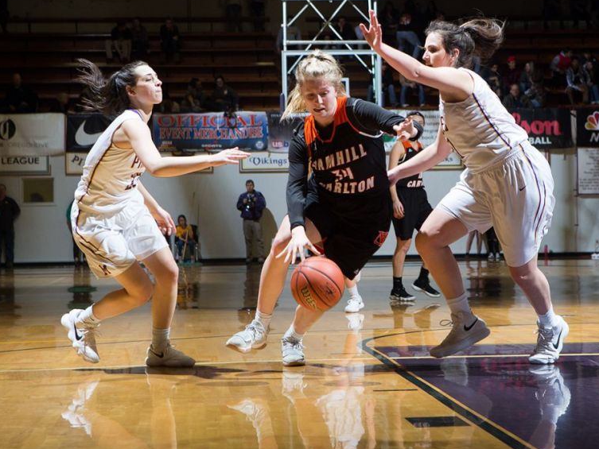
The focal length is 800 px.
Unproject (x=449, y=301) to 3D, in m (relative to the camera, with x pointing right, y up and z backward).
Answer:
(0.84, -0.43, -4.49)

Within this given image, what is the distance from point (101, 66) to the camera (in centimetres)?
1912

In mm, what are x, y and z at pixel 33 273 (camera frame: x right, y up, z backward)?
(-4702, -870, -14211)

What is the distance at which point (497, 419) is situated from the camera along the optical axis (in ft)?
10.1

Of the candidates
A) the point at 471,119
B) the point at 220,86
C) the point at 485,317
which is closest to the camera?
the point at 471,119

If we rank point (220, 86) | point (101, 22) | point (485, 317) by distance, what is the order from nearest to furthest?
point (485, 317) < point (220, 86) < point (101, 22)

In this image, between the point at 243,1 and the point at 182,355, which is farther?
the point at 243,1

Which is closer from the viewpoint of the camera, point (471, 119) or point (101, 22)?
point (471, 119)

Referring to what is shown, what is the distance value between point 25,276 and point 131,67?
9.73 metres

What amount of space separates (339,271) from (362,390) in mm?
614

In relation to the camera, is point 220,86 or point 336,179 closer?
point 336,179

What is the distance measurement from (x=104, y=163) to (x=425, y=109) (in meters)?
13.7

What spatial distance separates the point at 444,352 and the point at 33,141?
1446cm

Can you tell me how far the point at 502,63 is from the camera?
62.7 feet

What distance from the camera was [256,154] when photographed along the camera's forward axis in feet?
57.8

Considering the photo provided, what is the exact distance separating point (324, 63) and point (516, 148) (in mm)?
1083

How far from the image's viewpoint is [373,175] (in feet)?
13.8

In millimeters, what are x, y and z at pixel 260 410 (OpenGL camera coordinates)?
(-162, -775, -3345)

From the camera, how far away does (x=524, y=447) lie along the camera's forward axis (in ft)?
8.87

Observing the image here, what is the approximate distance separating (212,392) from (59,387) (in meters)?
0.81

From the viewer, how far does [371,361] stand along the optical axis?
4.50 m

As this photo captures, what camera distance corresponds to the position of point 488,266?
13.7 metres

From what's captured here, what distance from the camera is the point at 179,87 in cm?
1923
